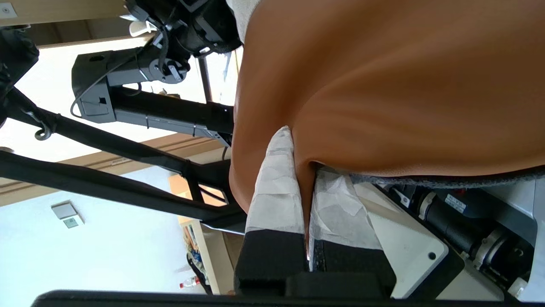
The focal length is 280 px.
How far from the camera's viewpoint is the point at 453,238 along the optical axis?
1.795 ft

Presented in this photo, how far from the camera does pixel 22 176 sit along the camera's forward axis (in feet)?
0.530

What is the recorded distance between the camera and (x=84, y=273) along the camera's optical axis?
55.25 inches

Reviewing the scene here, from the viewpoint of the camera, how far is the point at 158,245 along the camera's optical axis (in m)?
1.504

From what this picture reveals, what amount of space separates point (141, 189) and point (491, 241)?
2.003ft

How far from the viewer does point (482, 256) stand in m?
0.520

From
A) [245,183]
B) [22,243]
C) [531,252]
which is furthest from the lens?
[22,243]

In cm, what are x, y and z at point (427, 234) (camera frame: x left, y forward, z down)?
(-21.4, 37.7, 11.1)

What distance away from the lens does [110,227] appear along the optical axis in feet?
4.528

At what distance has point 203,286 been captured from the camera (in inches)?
60.89

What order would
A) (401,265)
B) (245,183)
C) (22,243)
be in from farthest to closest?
(22,243), (401,265), (245,183)

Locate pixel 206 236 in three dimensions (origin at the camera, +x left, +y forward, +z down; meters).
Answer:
(0.337, 1.388, 0.415)

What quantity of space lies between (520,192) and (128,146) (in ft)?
1.833

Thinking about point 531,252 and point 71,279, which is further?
point 71,279

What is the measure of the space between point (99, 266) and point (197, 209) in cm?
155.4

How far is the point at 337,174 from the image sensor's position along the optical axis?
0.368 ft

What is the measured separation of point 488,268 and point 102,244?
1569mm

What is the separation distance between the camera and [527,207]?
426 mm

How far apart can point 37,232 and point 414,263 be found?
1.578m

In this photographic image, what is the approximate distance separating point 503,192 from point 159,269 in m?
1.618

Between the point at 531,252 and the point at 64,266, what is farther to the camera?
the point at 64,266

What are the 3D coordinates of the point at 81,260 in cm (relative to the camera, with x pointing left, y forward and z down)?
(96.8, 137.7, 53.6)

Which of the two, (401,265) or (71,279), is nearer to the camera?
(401,265)
